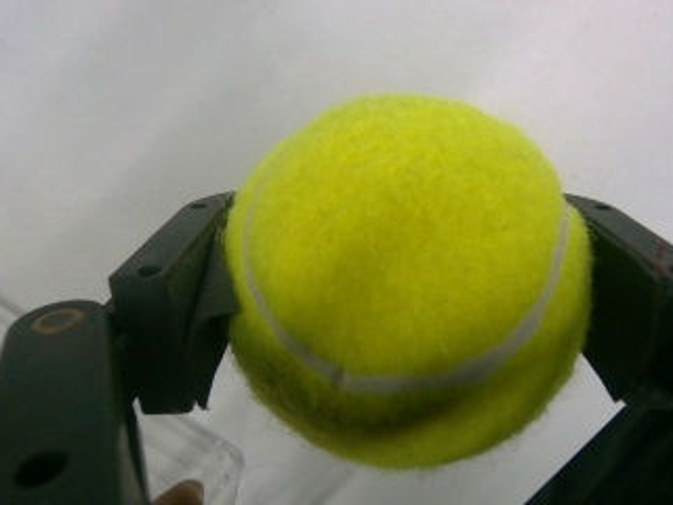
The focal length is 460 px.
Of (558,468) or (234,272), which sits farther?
(558,468)

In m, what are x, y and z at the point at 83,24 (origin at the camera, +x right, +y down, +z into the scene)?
(-0.081, -0.073, 0.152)

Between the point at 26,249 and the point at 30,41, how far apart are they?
6.9 centimetres

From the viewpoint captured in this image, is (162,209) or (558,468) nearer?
(162,209)

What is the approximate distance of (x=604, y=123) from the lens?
0.559 ft

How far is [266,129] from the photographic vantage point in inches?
6.44

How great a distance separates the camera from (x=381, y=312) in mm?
64

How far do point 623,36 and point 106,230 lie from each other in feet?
0.67

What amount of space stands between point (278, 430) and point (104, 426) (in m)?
0.15

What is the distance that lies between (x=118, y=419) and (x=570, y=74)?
18.0 centimetres

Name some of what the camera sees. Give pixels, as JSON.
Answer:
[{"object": "tennis ball", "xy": [404, 278]}]

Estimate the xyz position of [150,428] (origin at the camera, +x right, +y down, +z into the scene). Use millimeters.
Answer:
(-74, 70, 187)

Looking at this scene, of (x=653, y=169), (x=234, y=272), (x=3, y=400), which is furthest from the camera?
(x=653, y=169)

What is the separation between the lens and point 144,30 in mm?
154

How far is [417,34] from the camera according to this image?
15.9cm

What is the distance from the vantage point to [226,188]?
0.17m

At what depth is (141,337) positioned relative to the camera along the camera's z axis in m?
0.08

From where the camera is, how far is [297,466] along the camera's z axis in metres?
0.20
